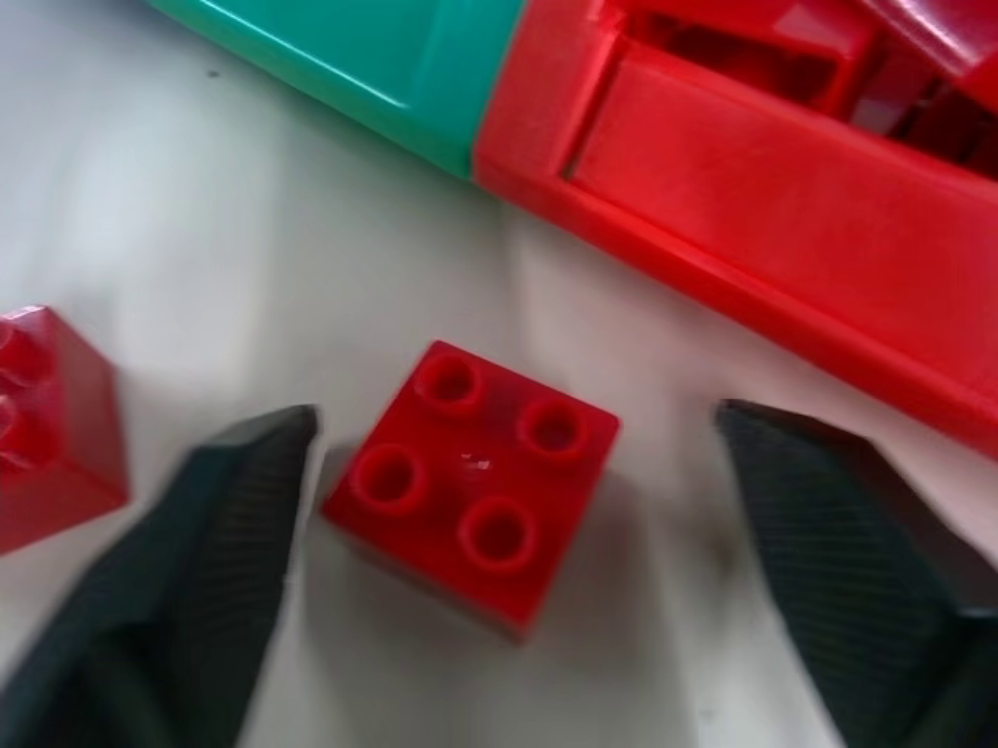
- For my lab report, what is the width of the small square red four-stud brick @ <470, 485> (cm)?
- approx. 3.2 cm
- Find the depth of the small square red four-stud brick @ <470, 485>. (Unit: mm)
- approx. 85 mm
